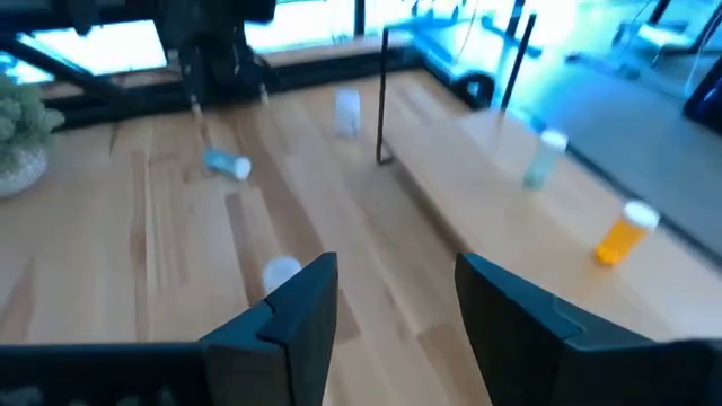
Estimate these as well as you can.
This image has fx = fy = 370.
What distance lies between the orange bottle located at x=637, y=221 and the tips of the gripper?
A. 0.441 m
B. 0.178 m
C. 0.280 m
C. 0.280 m
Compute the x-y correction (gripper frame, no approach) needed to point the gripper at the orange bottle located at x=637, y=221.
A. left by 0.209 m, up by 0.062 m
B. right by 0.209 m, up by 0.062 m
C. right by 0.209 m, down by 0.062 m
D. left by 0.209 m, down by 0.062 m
C. right by 0.209 m, down by 0.062 m
